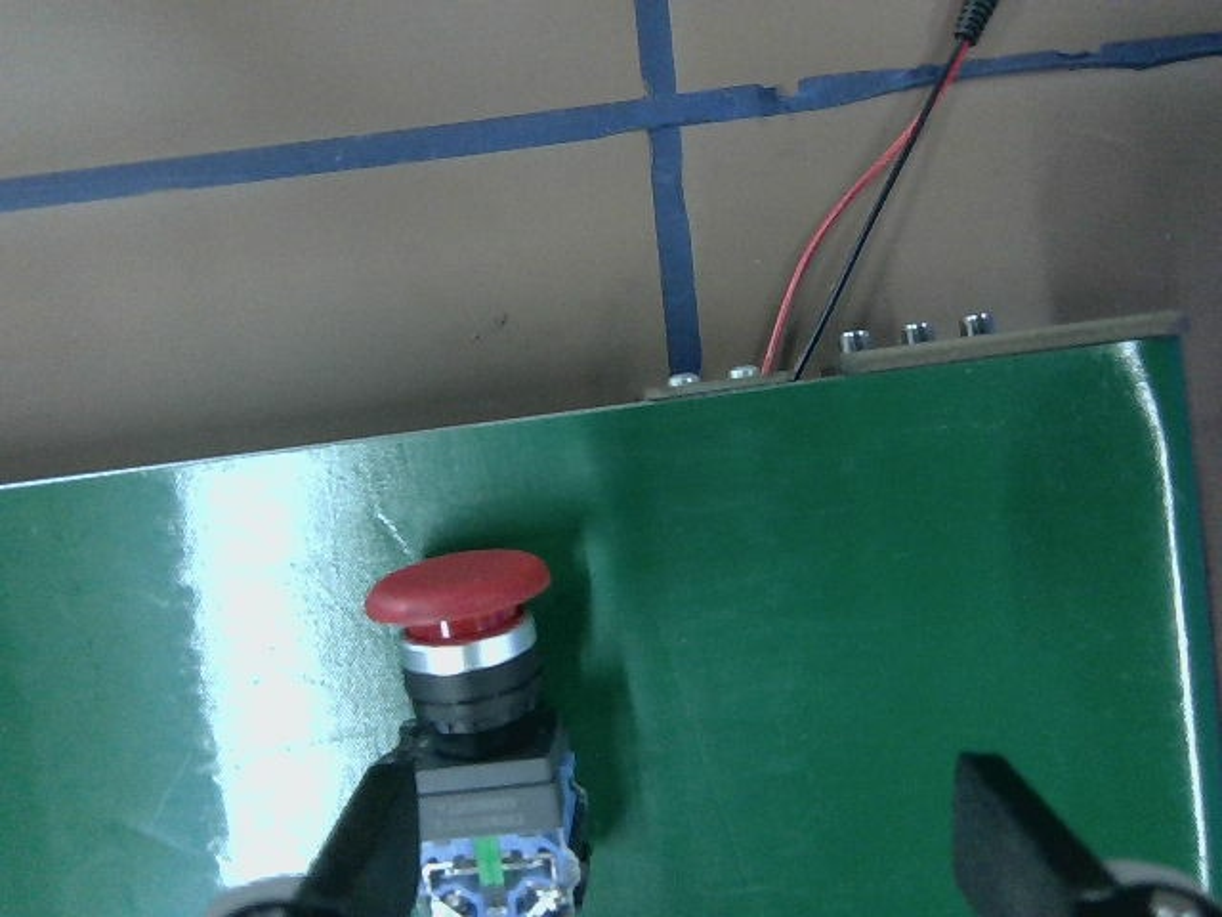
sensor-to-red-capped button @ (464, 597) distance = 7 inches
